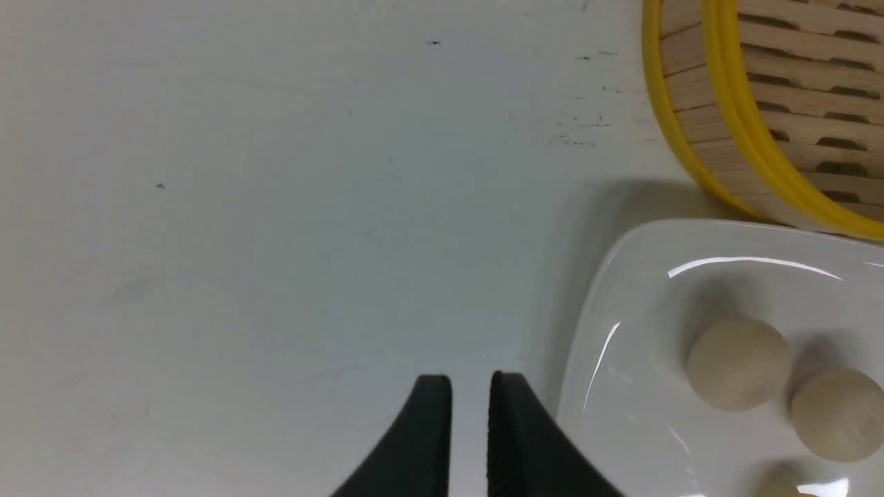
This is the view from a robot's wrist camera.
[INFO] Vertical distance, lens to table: 31 cm.
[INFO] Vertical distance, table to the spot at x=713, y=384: 4 cm.
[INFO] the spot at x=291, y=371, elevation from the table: 0 cm.
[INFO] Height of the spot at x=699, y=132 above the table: 3 cm.
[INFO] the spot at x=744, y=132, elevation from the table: 6 cm.
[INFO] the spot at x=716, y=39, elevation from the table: 6 cm.
